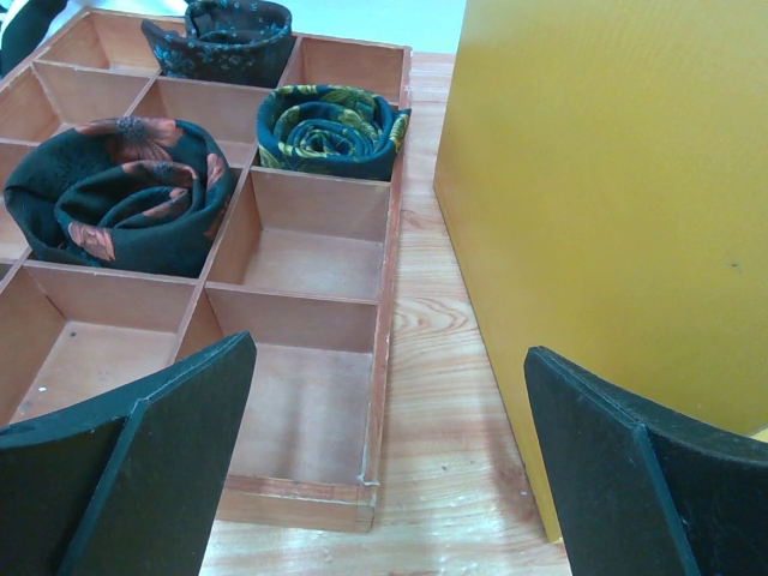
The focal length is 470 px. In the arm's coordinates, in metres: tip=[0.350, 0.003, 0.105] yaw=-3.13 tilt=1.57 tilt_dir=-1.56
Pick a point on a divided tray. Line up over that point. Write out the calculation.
Divided tray: pixel (300, 319)
Spot straight below the gripper: (382, 413)
Offset right in the picture: about -0.041 m
Offset up in the picture: about 0.055 m
Picture right, in the arm's axes = (cos(yaw), sin(yaw)) = (cos(-3.13), sin(-3.13)) = (-1.000, -0.012)
Picture up, in the arm's axes = (-sin(yaw), cos(yaw)) = (0.012, -1.000)
Move = offset right * picture right + offset up * picture up = -0.041 * (-1.000, -0.012) + 0.055 * (0.012, -1.000) = (0.042, -0.055) m
New position = tip + move = (0.350, 0.003) + (0.042, -0.055) = (0.392, -0.052) m
Length of the move = sqrt(0.042^2 + (-0.055)^2) = 0.069 m
Already lined up (within 0.02 m)? 0.069 >= 0.02, so no
